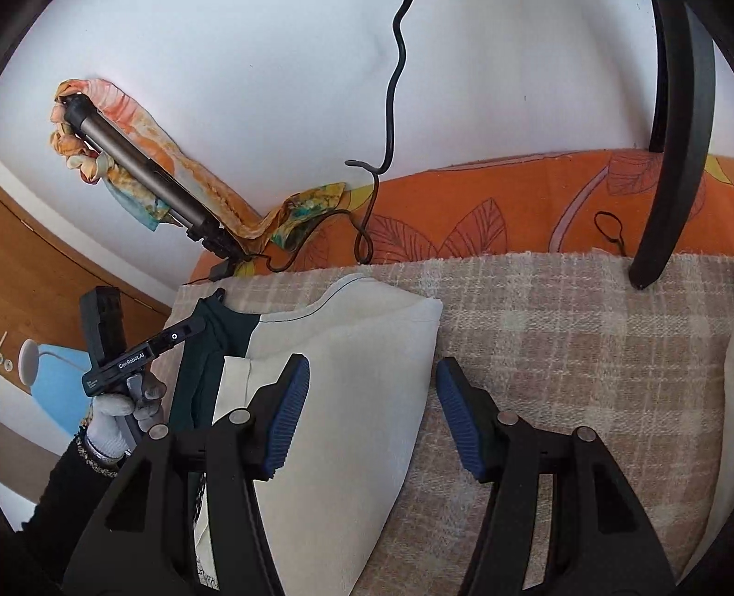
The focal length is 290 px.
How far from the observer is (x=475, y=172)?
0.158 meters

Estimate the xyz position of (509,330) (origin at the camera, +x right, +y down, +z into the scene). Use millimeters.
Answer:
(56, 13, 103)

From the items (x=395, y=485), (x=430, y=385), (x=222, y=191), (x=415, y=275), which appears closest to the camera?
(x=395, y=485)

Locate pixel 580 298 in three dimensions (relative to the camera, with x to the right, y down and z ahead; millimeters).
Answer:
(83, 1, 89)

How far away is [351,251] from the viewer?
192mm

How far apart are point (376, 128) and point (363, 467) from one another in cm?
18.5

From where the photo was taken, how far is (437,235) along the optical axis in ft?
0.502

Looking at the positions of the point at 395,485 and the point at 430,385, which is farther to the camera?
the point at 430,385

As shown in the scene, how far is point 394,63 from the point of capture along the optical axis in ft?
0.365

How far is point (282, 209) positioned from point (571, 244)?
0.836 feet

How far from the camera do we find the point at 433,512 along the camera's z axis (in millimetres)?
85

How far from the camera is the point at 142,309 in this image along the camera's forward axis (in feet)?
4.141

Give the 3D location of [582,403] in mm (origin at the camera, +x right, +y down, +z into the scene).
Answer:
(74, 37, 73)

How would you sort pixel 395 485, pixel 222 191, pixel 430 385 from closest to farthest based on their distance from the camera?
pixel 395 485 → pixel 430 385 → pixel 222 191

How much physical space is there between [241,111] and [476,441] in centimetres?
23.8

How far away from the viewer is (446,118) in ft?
0.447

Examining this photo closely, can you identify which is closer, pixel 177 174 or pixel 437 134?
pixel 437 134

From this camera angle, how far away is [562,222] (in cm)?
11.0

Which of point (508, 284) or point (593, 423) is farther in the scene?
point (508, 284)

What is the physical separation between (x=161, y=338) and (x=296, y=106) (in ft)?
0.805

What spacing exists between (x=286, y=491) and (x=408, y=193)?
0.193m

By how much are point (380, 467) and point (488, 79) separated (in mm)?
185

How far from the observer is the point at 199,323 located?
10.56 inches
